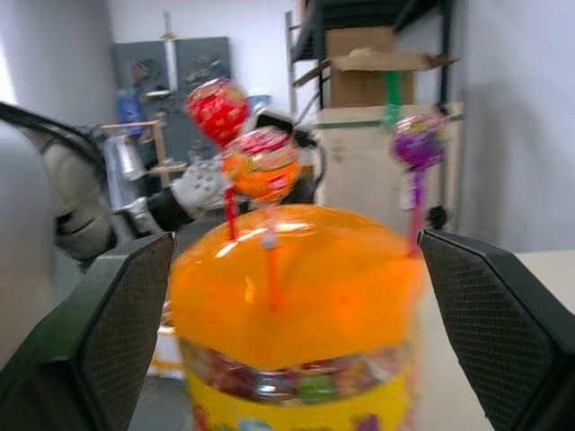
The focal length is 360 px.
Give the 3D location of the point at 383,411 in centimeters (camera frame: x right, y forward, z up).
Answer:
(5.0, 17.5, -9.8)

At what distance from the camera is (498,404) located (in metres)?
0.07

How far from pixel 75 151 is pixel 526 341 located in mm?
316

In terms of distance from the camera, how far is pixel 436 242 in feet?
0.31

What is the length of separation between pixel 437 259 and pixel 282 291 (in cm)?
9.5

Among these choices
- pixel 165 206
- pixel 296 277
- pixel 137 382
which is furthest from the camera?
pixel 165 206

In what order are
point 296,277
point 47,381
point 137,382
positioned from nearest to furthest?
point 47,381 < point 137,382 < point 296,277

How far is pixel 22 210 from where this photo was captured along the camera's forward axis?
0.22 meters

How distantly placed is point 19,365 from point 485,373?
0.277ft

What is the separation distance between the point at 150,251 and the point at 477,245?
7.8 centimetres

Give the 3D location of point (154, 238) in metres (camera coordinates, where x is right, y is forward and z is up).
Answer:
(-0.035, 0.096, -0.006)

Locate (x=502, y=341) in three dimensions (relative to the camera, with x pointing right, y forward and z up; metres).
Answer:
(0.042, 0.067, -0.024)

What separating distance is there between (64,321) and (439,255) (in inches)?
3.35

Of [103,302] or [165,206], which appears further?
[165,206]

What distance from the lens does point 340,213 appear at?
0.24 m

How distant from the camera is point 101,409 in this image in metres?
0.06

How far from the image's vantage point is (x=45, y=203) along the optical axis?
24.7 centimetres

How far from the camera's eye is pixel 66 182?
0.28 m

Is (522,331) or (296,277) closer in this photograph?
(522,331)

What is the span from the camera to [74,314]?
2.44 inches

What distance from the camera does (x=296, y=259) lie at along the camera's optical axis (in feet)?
0.61

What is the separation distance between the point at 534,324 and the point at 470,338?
0.71 inches

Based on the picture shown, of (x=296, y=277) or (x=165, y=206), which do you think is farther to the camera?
(x=165, y=206)
